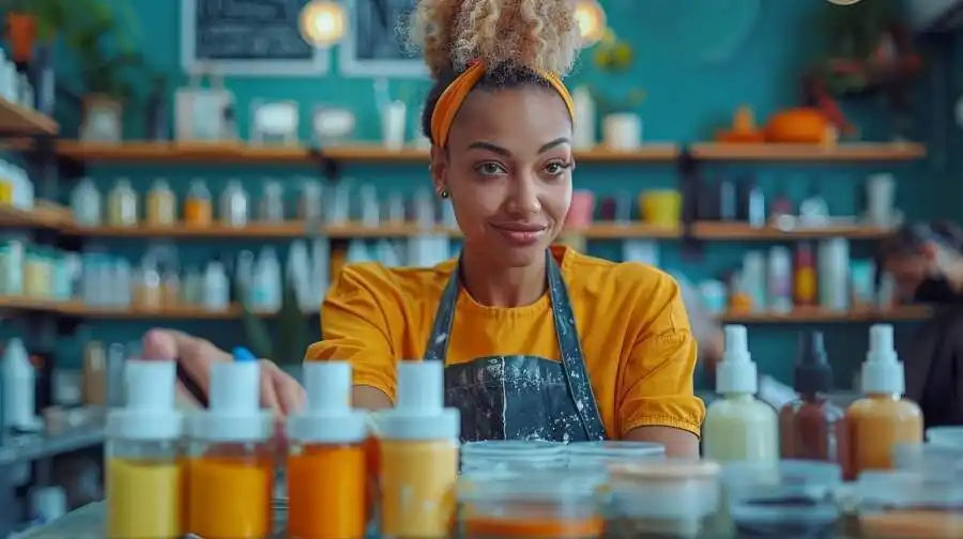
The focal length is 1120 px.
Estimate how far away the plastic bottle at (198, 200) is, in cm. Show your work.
Opposite edges: (198, 178), (198, 227)
True size ≈ 22.8 cm
Size in the image = 227 − 178 = 49 px
Depth = focal length × true size / size in the image = 1120 × 22.8 / 49 = 521.1 cm
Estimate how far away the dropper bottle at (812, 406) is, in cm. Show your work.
Opposite edges: (808, 331), (813, 460)
True size ≈ 12.2 cm
Size in the image = √((813 − 808)² + (460 − 331)²) = 129 px
Depth = focal length × true size / size in the image = 1120 × 12.2 / 129 = 105.9 cm
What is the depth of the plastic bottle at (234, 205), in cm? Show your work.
Opposite edges: (234, 179), (234, 226)
True size ≈ 22.4 cm
Size in the image = 226 − 179 = 47 px
Depth = focal length × true size / size in the image = 1120 × 22.4 / 47 = 533.8 cm
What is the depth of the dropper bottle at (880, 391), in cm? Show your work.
Opposite edges: (880, 323), (887, 469)
True size ≈ 13.4 cm
Size in the image = √((887 − 880)² + (469 − 323)²) = 146 px
Depth = focal length × true size / size in the image = 1120 × 13.4 / 146 = 102.8 cm
